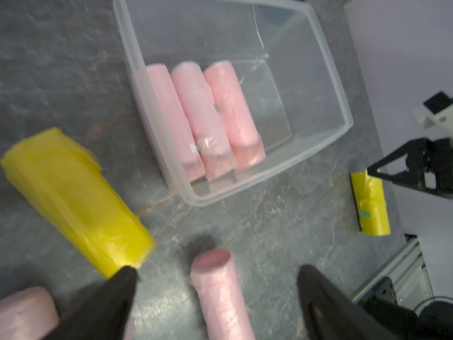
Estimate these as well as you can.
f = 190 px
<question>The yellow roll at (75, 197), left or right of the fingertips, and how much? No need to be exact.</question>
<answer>left by 116 mm</answer>
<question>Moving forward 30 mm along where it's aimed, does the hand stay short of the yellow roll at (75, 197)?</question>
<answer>yes</answer>
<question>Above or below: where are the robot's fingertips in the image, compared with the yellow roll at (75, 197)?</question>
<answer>below</answer>
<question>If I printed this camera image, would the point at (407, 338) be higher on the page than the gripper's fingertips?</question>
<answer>no</answer>
